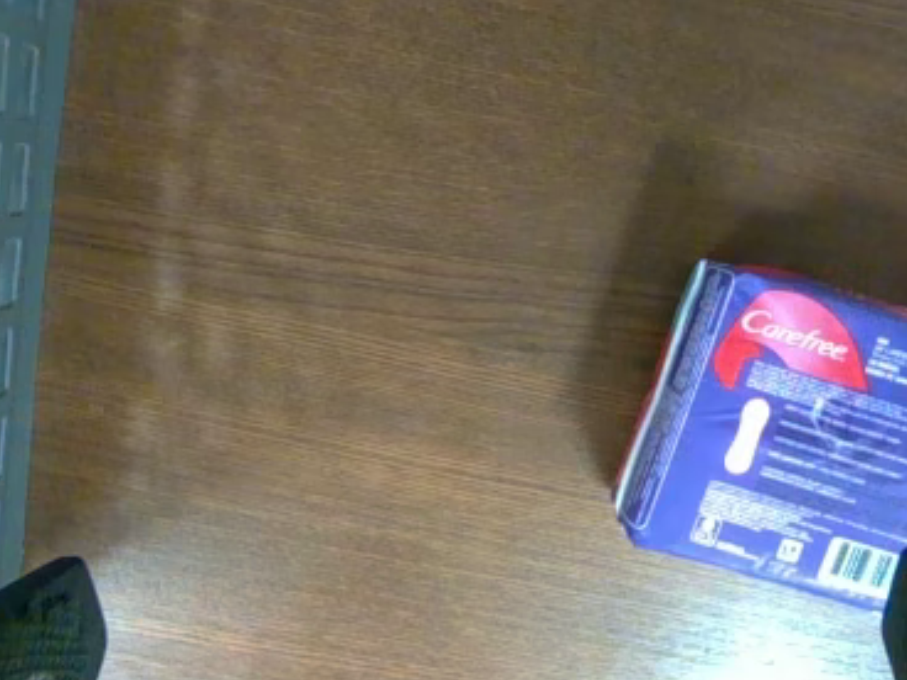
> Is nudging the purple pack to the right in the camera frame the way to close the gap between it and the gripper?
no
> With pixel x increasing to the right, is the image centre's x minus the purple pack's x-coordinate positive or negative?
negative
